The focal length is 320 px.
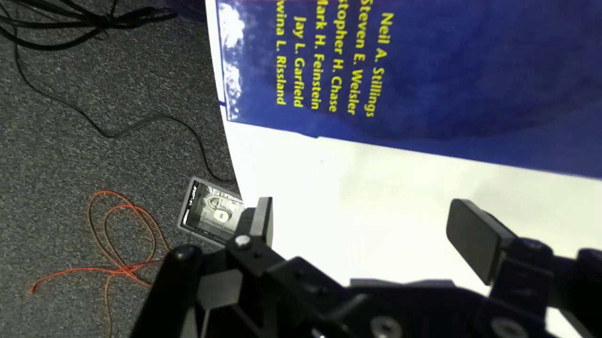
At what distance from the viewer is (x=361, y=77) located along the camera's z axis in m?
0.140

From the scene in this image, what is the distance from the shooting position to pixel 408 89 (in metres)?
0.138

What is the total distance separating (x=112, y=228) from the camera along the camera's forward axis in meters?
1.140

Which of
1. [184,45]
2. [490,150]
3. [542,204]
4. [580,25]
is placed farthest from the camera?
[184,45]

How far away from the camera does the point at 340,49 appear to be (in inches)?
5.34

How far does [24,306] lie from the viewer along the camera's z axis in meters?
1.331

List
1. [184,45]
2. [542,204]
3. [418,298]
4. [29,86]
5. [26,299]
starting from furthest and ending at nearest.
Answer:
[26,299]
[29,86]
[184,45]
[542,204]
[418,298]

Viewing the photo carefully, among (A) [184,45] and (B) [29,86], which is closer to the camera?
(A) [184,45]

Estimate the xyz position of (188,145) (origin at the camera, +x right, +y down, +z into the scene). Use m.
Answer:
(-0.333, -0.072, 0.999)

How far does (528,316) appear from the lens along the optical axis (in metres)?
0.071

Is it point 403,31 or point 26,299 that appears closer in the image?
point 403,31

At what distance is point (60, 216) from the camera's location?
1160mm

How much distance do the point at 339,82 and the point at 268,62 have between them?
0.112ft

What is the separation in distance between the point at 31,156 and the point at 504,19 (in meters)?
1.388

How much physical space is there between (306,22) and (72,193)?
50.04 inches

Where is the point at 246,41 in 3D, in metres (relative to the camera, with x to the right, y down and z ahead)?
(-0.023, -0.058, 0.148)

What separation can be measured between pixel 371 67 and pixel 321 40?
0.024 metres

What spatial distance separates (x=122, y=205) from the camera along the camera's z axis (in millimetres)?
1103

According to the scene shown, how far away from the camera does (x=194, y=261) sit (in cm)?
10.2

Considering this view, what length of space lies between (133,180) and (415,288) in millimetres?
1136

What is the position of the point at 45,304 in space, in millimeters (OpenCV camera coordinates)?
(-1016, 555, 1308)

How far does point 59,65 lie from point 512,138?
3.994 ft

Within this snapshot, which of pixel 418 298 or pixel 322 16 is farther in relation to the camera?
pixel 322 16
